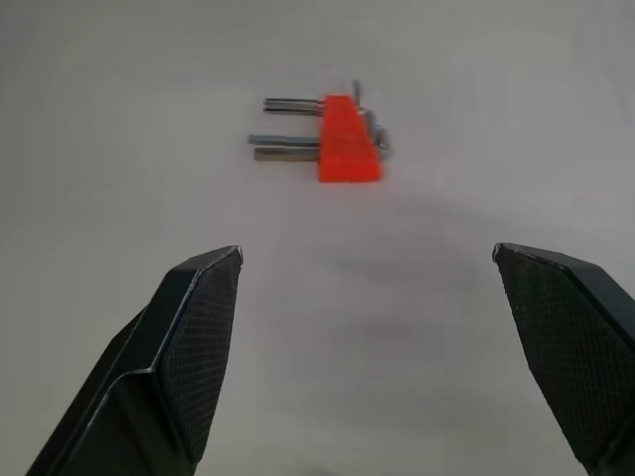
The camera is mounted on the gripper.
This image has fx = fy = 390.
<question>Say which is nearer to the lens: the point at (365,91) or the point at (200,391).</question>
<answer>point at (200,391)</answer>
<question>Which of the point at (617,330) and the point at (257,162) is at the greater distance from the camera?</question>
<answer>point at (257,162)</answer>
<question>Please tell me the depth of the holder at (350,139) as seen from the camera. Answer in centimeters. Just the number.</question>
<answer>19.9</answer>
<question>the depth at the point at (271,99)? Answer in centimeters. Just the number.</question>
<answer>21.3</answer>
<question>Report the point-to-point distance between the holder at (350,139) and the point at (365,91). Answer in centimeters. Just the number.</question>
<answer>4.6</answer>
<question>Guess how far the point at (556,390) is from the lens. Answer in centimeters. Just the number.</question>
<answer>7.7</answer>
